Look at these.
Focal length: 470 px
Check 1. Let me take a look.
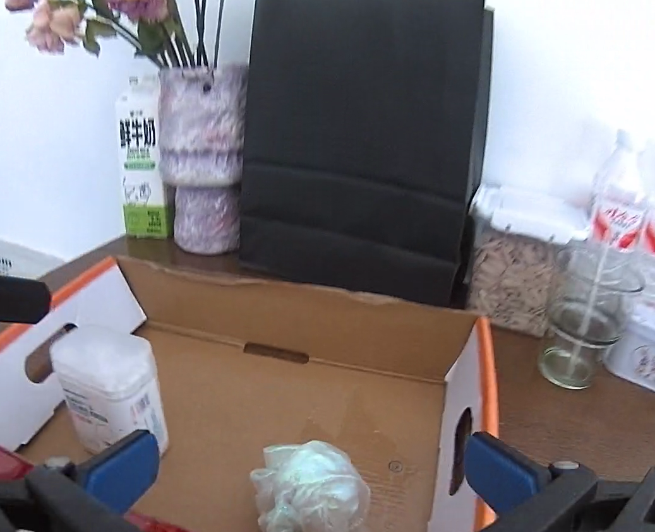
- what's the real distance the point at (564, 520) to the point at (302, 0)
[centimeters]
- 50.0 centimetres
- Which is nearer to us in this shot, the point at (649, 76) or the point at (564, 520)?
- the point at (564, 520)
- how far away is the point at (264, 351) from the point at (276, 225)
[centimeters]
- 18.0 centimetres
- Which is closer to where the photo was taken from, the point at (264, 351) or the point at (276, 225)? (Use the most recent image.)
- the point at (264, 351)
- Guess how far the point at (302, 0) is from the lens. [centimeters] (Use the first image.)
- 44.0 centimetres
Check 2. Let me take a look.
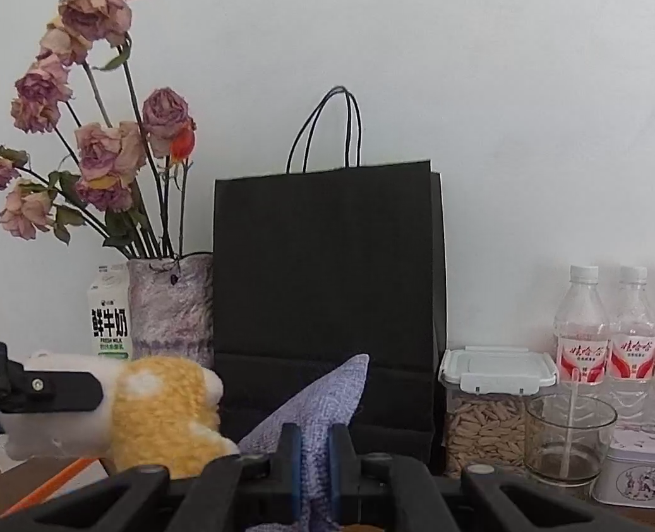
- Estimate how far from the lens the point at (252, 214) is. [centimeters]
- 51.3 centimetres
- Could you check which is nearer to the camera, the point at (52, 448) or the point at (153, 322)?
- the point at (52, 448)
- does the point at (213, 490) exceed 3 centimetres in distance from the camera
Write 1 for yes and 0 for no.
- 1
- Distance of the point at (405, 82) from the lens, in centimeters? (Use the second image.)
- 54.7 centimetres
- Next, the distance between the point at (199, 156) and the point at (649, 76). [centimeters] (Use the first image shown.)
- 52.7 centimetres
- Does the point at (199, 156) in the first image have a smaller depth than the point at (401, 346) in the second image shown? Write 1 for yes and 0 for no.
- 0
